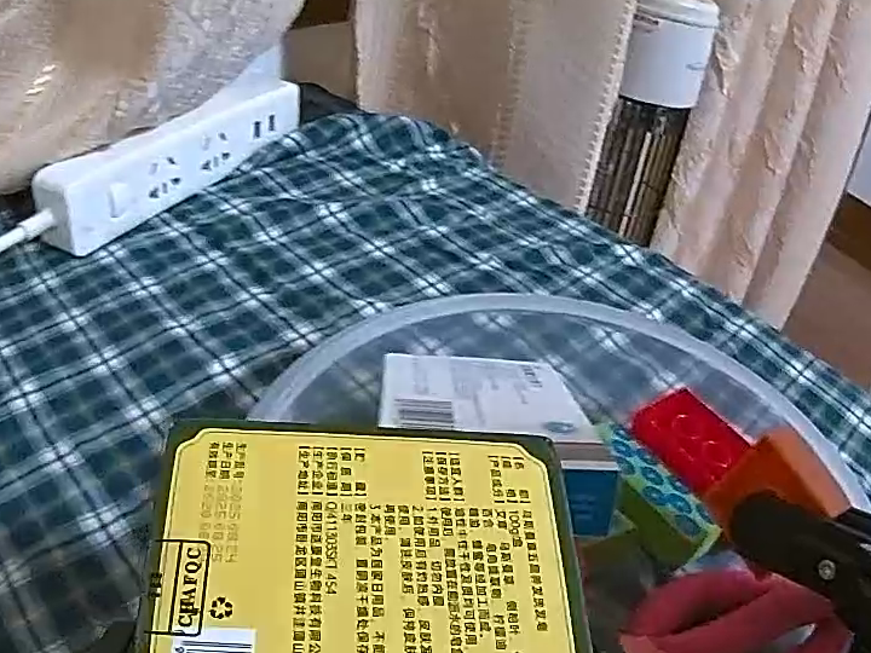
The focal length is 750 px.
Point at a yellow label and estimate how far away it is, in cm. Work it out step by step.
Location: (364, 636)
Opposite edges: (151, 619), (573, 628)
Size in pixels = sqrt((573 - 151)^2 + (628 - 619)^2) = 422 px
True size ≈ 6.0 cm
Depth = focal length * true size / size in pixels = 750 * 6.0 / 422 = 10.7 cm
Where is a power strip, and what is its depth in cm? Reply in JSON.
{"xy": [115, 189], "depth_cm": 35.6}
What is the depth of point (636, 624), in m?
0.207
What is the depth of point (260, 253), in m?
0.365
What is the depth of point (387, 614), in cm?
10.1
